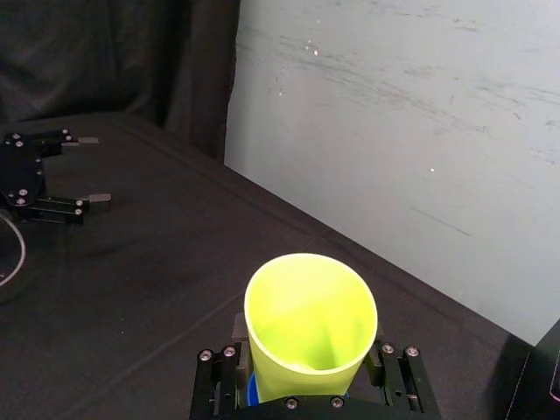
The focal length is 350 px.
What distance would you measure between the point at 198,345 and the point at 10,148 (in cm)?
24.8

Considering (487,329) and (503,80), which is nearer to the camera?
(487,329)

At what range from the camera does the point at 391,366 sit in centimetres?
14.8

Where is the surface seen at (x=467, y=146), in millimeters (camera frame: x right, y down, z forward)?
(315, -118, 586)

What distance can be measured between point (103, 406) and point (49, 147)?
0.803 feet

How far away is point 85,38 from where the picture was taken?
647 millimetres

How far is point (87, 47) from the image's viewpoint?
0.657 meters

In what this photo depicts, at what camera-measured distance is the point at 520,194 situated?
1.817ft

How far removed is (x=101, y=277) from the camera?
371 mm

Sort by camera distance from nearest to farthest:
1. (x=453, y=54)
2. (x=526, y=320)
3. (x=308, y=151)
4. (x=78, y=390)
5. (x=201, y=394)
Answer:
(x=201, y=394), (x=78, y=390), (x=453, y=54), (x=526, y=320), (x=308, y=151)

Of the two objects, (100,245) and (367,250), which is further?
(367,250)

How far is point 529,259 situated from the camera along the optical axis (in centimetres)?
57.4

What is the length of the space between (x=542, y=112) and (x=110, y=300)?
62.4 cm

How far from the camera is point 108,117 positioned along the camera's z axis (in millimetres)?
733

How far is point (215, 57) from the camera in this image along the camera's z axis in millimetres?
754

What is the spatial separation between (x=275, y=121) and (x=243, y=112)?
0.117 metres

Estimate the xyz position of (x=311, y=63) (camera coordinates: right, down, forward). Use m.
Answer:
(0.060, -0.331, 0.747)

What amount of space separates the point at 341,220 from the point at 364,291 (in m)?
0.678

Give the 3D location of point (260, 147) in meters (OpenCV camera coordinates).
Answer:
(-0.063, -0.186, 0.942)

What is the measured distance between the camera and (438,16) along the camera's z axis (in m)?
0.553

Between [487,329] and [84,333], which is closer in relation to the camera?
[84,333]

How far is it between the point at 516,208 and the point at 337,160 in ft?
1.183

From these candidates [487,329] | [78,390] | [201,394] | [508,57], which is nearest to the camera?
[201,394]
